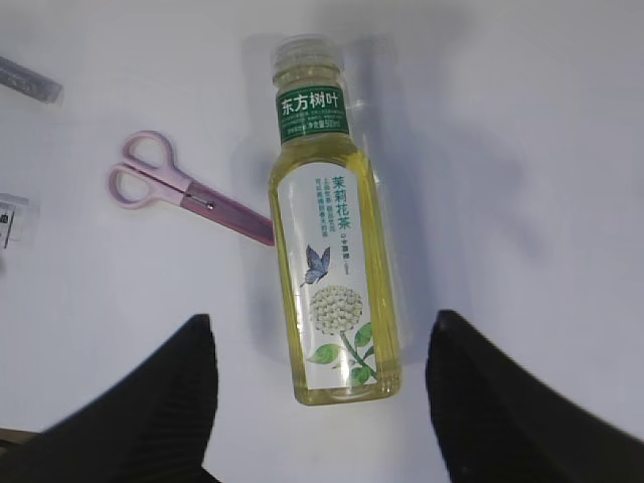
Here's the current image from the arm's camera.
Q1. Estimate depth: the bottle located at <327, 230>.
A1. approx. 259 millimeters

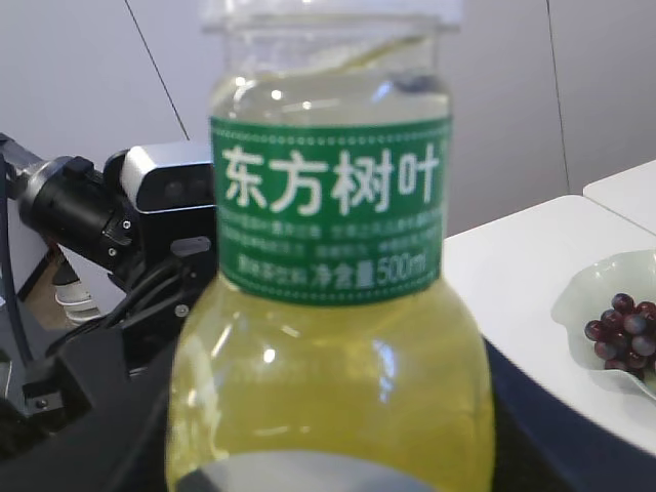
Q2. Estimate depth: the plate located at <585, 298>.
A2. approx. 568 millimeters

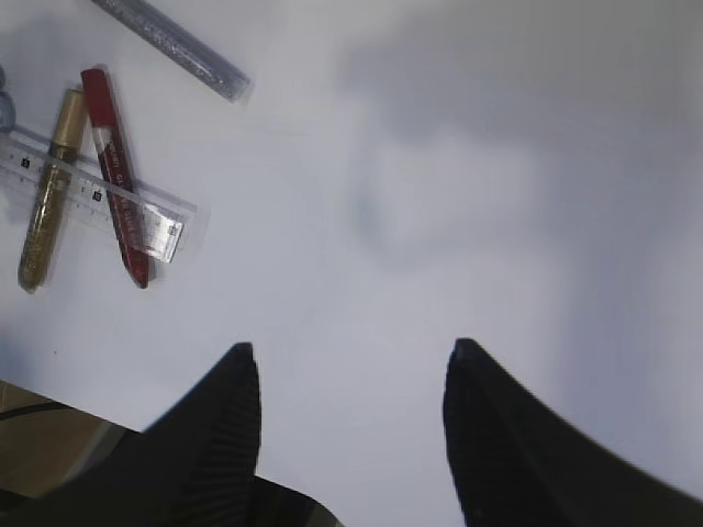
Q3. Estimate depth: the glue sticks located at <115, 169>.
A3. approx. 317 millimeters

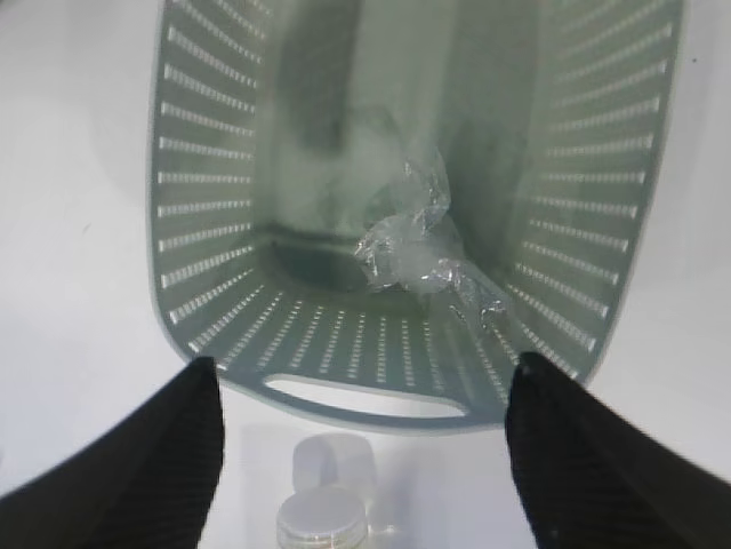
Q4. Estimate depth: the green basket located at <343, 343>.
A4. approx. 231 millimeters

